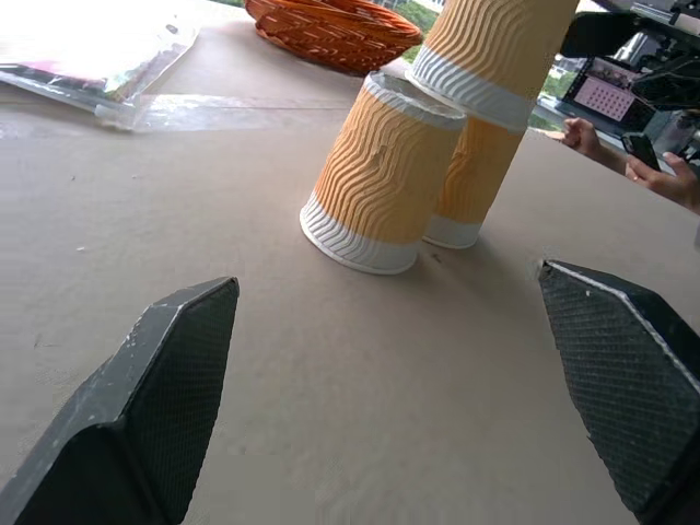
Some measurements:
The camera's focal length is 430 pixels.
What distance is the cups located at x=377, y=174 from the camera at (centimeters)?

About 20.6 cm

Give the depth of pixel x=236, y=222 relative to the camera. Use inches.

About 8.6 in

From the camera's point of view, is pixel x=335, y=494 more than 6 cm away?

Yes

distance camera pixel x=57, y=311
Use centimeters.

About 14.2 cm

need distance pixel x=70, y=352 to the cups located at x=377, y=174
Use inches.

About 5.6 in

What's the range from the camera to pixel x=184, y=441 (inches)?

About 2.8 in

